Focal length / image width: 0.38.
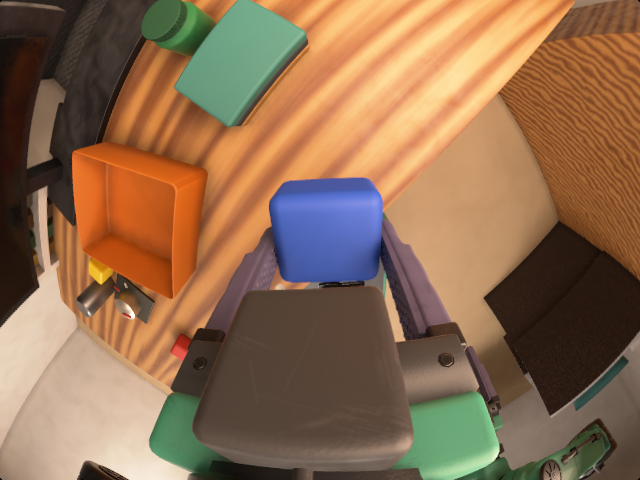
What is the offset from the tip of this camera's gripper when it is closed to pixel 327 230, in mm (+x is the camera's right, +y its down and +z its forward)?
(-2, -1, -37)

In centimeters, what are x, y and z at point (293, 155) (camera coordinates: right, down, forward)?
(-3.6, -11.5, 31.3)

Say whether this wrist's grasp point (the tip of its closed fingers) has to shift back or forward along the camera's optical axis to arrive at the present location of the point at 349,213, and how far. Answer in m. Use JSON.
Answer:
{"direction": "back", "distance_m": 0.042}

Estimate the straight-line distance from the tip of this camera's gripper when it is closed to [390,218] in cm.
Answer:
103.0

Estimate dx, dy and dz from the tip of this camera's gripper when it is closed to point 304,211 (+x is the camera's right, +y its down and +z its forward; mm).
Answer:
(-14, -11, -42)

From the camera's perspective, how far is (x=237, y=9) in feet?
0.551

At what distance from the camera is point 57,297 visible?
1.356 meters

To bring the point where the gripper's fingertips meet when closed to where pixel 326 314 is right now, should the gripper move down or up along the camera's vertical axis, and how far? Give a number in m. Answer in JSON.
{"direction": "down", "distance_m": 0.018}

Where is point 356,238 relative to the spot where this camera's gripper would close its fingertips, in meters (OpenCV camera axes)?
(0.015, 0.004, -0.035)

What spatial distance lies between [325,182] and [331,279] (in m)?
0.060

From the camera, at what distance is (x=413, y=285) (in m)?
0.095

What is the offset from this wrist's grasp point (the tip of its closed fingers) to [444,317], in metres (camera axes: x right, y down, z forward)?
(0.040, 0.033, -0.092)

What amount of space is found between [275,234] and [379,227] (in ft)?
0.194

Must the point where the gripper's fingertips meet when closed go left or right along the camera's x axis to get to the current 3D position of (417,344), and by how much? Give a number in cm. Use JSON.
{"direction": "right", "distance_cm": 2.1}

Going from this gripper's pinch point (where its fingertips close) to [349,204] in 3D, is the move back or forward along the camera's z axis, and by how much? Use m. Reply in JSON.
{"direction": "back", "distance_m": 0.044}

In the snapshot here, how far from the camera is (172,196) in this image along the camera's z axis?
34.2cm

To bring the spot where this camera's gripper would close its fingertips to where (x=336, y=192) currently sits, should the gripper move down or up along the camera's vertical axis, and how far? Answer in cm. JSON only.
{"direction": "up", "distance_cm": 2.1}

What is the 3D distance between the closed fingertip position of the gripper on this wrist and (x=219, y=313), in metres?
0.098

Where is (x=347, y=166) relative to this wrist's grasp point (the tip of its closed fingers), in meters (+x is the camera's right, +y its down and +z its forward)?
(0.032, -0.096, 0.149)
